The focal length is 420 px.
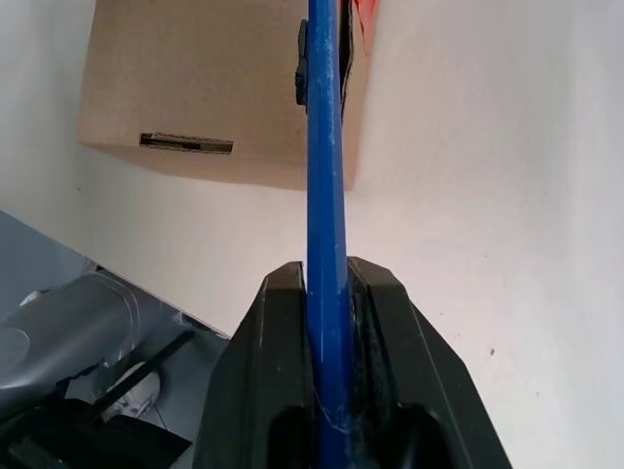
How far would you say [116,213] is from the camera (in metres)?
0.230

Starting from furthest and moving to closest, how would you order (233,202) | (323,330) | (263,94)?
(233,202) > (263,94) > (323,330)

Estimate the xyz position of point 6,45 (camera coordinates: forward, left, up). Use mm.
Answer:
(255, 191, 119)

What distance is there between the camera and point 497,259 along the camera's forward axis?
18.8 centimetres

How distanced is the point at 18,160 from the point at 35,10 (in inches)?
3.69

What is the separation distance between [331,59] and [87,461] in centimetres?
34.2

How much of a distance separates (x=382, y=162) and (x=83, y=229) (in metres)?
0.170

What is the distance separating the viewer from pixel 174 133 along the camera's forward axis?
0.144 metres

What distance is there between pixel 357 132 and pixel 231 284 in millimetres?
99

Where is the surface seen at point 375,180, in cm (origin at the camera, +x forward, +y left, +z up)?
(20.2, -3.0, 2.6)

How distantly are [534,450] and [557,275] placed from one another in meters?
0.077

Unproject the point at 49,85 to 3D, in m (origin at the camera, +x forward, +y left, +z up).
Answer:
(0.245, 0.159, 0.090)

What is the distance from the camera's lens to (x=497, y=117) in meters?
0.191

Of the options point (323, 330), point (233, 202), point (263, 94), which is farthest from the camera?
point (233, 202)

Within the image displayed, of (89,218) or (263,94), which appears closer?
(263,94)

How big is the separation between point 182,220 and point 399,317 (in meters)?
0.176

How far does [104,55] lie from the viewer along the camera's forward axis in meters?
0.149

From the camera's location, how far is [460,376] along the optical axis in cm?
6.3

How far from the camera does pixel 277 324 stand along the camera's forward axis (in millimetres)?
68

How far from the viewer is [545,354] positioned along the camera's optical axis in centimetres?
18.2

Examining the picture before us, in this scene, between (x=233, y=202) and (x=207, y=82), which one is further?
(x=233, y=202)

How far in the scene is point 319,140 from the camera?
3.20 inches

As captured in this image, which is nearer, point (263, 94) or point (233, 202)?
point (263, 94)
